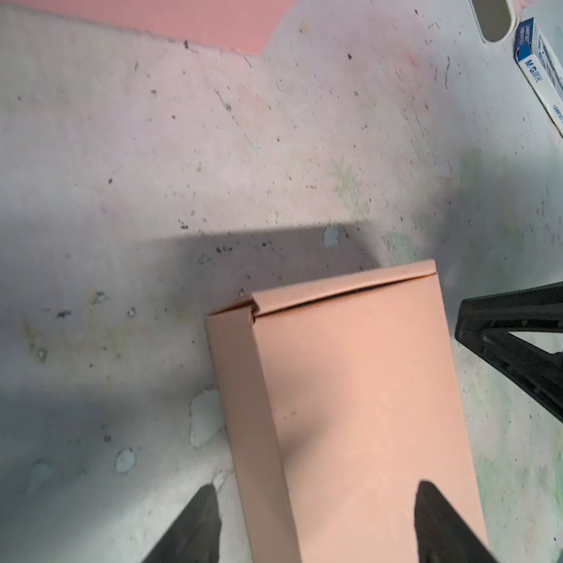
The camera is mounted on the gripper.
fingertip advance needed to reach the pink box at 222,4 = 4.2 inches
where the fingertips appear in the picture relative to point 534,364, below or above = below
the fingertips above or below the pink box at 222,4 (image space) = below
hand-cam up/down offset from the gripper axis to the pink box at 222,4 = 4.8 inches up
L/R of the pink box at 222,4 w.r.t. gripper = left
